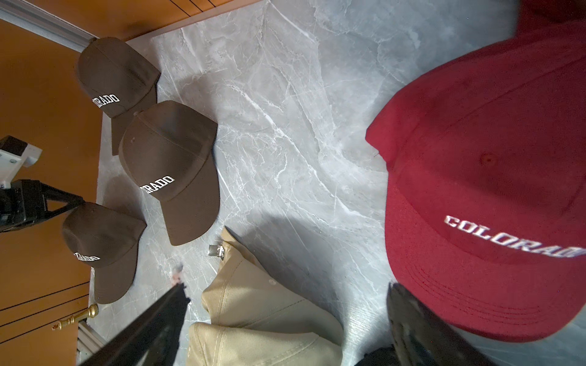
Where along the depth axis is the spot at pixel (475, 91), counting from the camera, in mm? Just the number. 133
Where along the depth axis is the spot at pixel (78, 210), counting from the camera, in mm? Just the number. 414
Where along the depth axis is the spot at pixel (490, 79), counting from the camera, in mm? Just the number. 129
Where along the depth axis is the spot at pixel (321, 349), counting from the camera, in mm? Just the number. 208
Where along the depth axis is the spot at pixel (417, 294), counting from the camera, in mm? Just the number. 215
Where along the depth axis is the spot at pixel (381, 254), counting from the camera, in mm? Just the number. 246
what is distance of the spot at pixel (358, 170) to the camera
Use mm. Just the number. 261
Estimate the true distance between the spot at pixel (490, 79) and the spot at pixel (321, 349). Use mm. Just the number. 252
